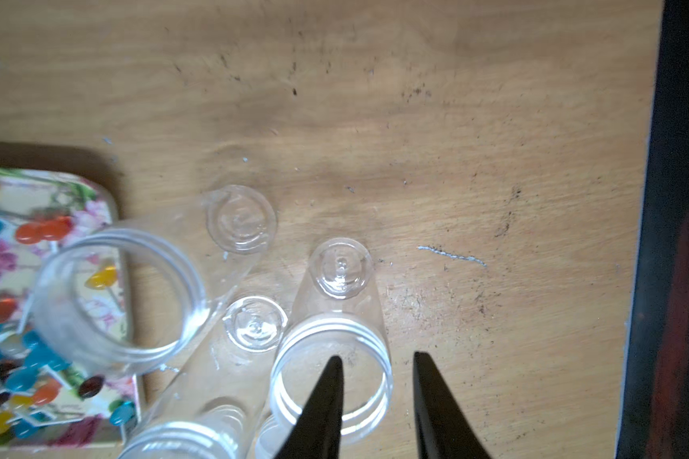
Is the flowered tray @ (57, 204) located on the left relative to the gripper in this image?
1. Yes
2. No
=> 1
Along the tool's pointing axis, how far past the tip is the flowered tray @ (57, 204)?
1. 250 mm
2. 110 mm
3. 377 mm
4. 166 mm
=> 2
